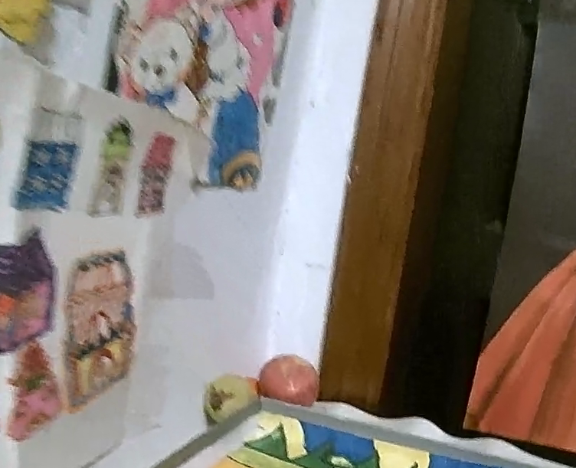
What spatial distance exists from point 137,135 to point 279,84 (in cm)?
23.7

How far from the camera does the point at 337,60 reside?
644 millimetres

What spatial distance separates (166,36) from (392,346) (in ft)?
1.420

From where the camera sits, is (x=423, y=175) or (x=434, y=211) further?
(x=434, y=211)

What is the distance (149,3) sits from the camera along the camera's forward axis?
1.225 ft

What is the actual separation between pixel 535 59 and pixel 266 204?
18.33 inches

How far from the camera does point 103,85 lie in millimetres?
352

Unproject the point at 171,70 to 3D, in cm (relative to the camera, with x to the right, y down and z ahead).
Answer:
(-9.1, -12.7, 41.8)

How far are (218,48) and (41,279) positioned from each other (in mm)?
250

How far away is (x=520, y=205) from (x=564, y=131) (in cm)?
13.0

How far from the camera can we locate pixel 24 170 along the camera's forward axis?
295 mm

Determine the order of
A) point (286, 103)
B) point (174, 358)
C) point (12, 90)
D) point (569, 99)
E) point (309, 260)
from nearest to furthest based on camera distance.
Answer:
point (12, 90) < point (174, 358) < point (286, 103) < point (309, 260) < point (569, 99)

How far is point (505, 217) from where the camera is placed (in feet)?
2.552

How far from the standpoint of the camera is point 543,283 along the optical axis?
2.492ft

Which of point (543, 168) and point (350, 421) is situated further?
point (543, 168)

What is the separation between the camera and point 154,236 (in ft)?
1.418

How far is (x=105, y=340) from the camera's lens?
383 mm

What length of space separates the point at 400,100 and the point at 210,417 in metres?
0.397

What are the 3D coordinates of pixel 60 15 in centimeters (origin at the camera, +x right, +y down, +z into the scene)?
(-13.7, -13.3, 30.1)

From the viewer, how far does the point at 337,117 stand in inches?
25.46

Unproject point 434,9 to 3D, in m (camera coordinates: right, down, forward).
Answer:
(0.155, -0.262, 0.599)

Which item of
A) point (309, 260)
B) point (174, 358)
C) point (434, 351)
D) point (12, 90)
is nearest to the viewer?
point (12, 90)

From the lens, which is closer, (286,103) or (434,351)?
(286,103)
